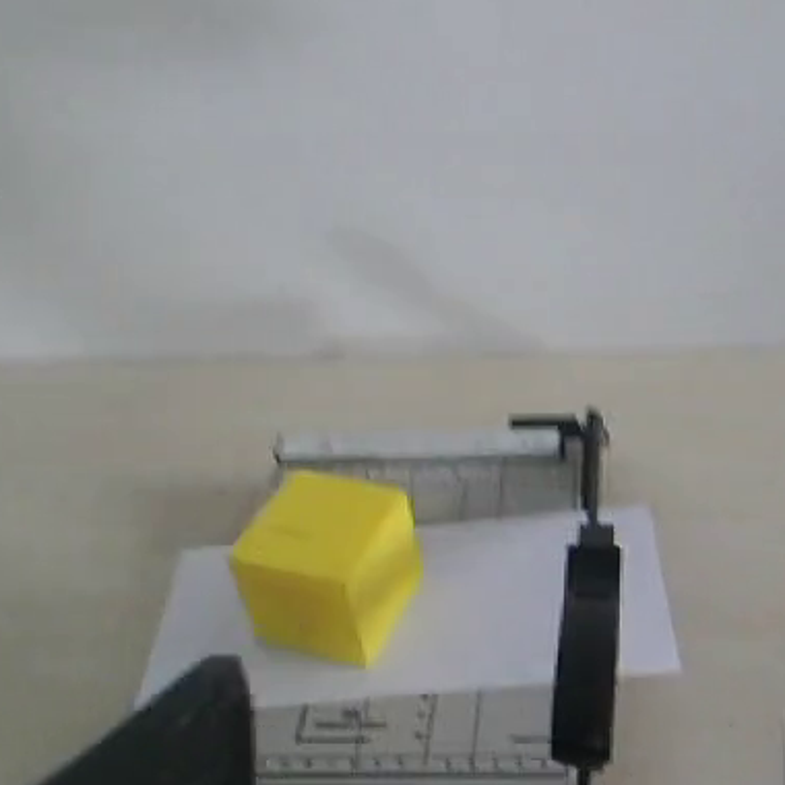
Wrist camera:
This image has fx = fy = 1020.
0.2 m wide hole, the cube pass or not yep
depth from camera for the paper 0.487 m
